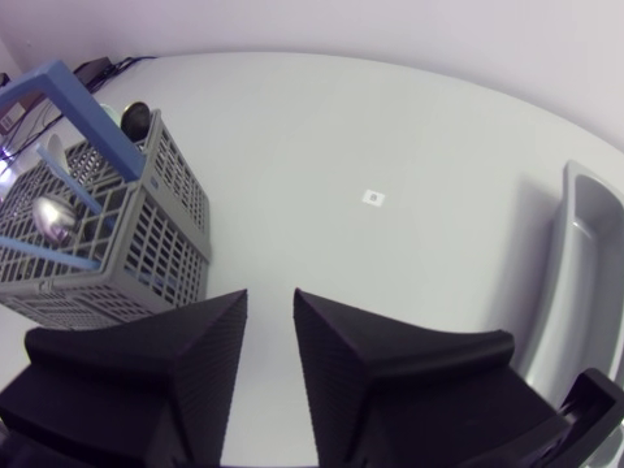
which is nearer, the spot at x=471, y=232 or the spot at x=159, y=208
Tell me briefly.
The spot at x=159, y=208.
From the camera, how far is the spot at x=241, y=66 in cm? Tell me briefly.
About 45.3 cm.
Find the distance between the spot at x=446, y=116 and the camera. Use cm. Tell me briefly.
I'd estimate 31.2 cm.
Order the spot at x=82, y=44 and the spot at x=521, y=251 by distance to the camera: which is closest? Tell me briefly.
Pretty sure it's the spot at x=521, y=251.
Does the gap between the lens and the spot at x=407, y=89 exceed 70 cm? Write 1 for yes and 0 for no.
0
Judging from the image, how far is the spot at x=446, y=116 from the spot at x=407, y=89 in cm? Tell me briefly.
It's about 7.3 cm.
